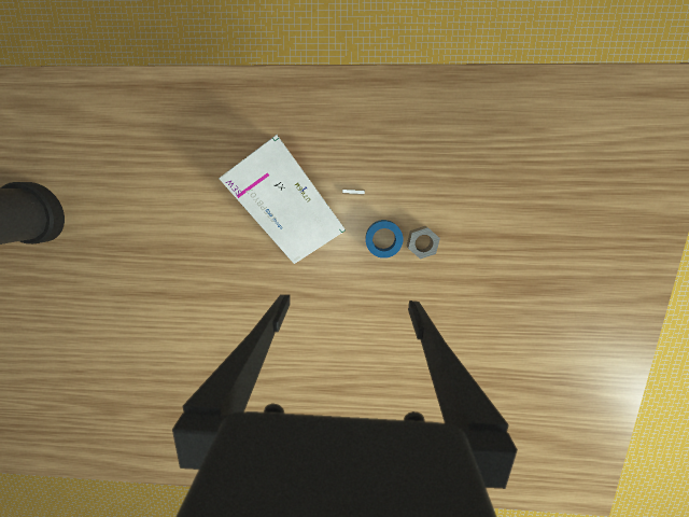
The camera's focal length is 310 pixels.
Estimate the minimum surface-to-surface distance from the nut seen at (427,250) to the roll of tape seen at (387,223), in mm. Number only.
9

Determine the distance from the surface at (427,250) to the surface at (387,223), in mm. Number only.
68

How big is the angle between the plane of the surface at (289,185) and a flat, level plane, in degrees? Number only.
18

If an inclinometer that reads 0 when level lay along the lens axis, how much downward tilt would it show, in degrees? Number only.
76

